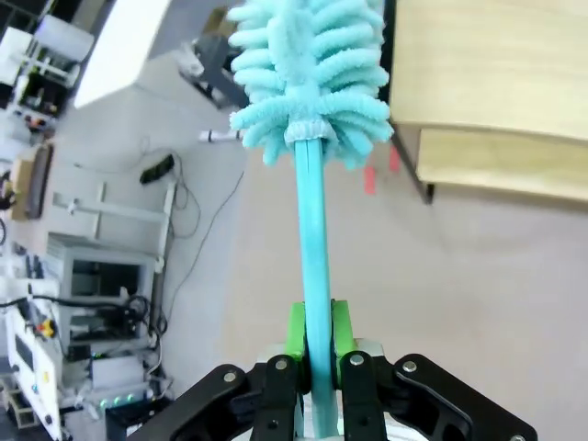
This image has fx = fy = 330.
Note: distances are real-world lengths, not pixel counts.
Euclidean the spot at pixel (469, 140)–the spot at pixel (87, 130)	11.9 feet
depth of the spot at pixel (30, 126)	12.5 feet
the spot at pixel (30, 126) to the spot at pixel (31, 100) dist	2.7 feet
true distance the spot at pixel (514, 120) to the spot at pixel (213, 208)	6.0 feet
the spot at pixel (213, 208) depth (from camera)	6.3 feet
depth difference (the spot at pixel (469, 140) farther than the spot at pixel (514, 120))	0.6 feet
